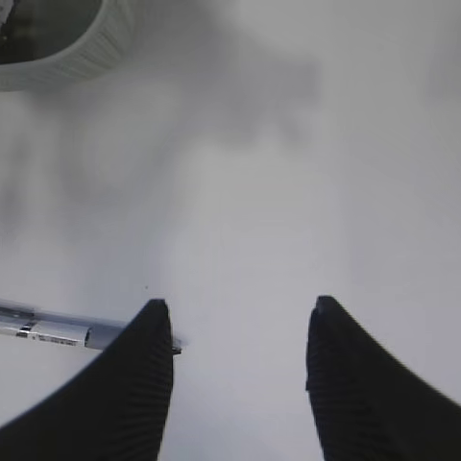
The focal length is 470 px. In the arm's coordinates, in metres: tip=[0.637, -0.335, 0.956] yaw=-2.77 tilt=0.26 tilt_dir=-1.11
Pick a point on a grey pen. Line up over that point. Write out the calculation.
Grey pen: at (31, 326)
Spot straight below the gripper: (239, 209)
Gap right in the picture: about -0.121 m
Gap up in the picture: about -0.066 m
Picture right, in the arm's axes = (cos(yaw), sin(yaw)) = (cos(-2.77), sin(-2.77)) = (-0.932, -0.363)
Picture up, in the arm's axes = (-sin(yaw), cos(yaw)) = (0.363, -0.932)
Move = gap right * picture right + gap up * picture up = -0.121 * (-0.932, -0.363) + (-0.066) * (0.363, -0.932) = (0.089, 0.105) m
Goal = tip + move = (0.637, -0.335) + (0.089, 0.105) = (0.726, -0.230) m
Length of the move = sqrt(0.089^2 + 0.105^2) = 0.138 m
Lined up before moving (within 0.02 m)? 0.138 >= 0.02, so no
